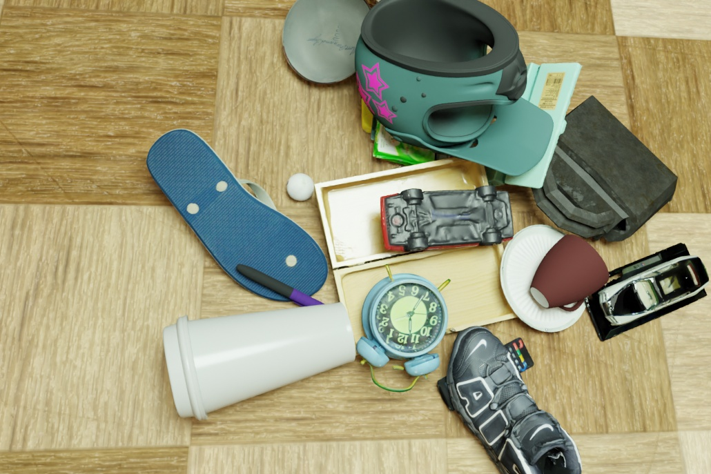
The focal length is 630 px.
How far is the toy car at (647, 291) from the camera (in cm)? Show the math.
Edges: (589, 315), (704, 264)
Physical span ≈ 18.2 cm
Span in pixels = sqrt((704 - 589)^2 + (315 - 264)^2) = 126 px
Depth = focal length * physical span / span in pixels = 630 * 18.2 / 126 = 91.0 cm
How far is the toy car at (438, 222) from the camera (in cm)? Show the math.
Edges: (381, 222), (511, 211)
Physical span ≈ 17.9 cm
Span in pixels = sqrt((511 - 381)^2 + (222 - 211)^2) = 130 px
Depth = focal length * physical span / span in pixels = 630 * 17.9 / 130 = 86.7 cm
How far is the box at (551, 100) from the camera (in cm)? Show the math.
Edges: (561, 62), (513, 185)
Physical span ≈ 19.3 cm
Span in pixels = sqrt((561 - 513)^2 + (185 - 62)^2) = 132 px
Depth = focal length * physical span / span in pixels = 630 * 19.3 / 132 = 92.1 cm
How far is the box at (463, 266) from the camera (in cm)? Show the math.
Edges: (333, 277), (502, 244)
Physical span ≈ 24.5 cm
Span in pixels = sqrt((502 - 333)^2 + (277 - 244)^2) = 172 px
Depth = focal length * physical span / span in pixels = 630 * 24.5 / 172 = 89.7 cm
